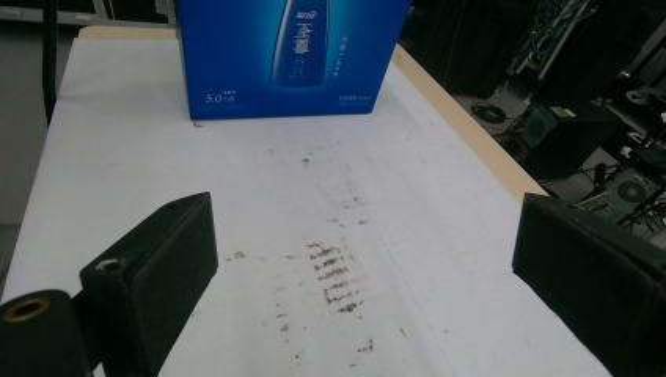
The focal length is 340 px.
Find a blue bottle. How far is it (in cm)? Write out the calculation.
Pixel: (299, 57)
Edge pixels: (277, 40), (325, 46)
Size in the image = √((325 - 277)² + (46 - 40)²) = 48 px
Real size ≈ 5.5 cm
Distance = focal length · real size / size in the image = 340 · 5.5 / 48 = 39.0 cm
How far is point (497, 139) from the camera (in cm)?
167.4
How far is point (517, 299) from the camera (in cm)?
32.2
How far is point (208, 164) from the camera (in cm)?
36.4
